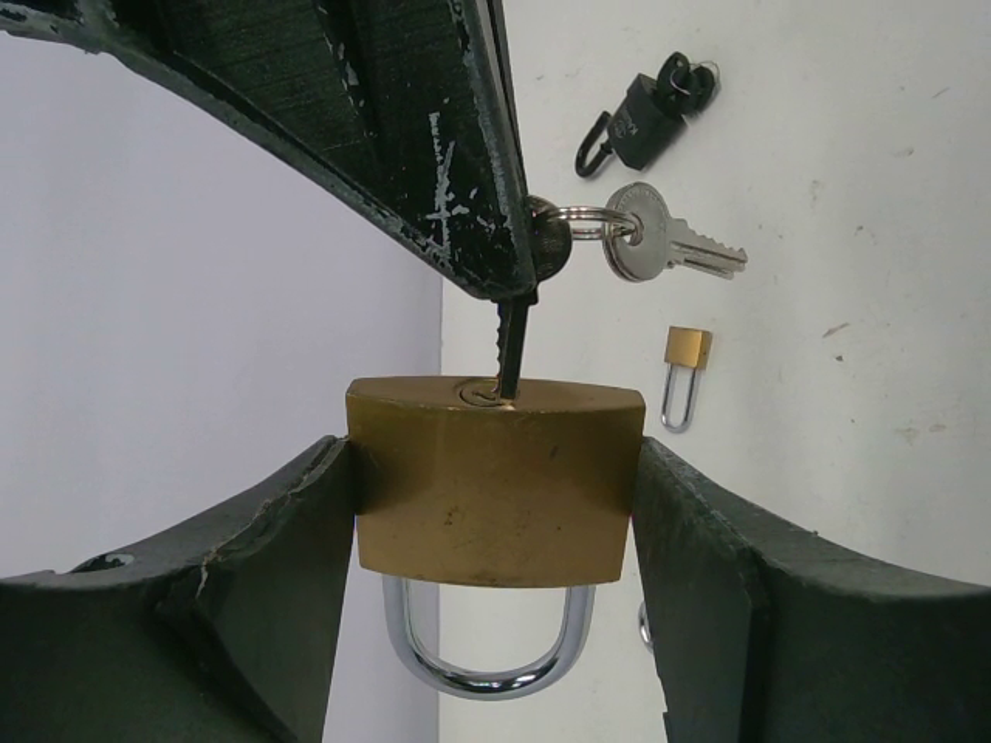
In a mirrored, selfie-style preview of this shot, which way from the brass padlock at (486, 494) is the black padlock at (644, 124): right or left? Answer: Left
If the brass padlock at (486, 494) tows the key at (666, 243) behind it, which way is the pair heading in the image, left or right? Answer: Left
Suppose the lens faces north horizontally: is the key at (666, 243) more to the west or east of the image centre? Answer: East
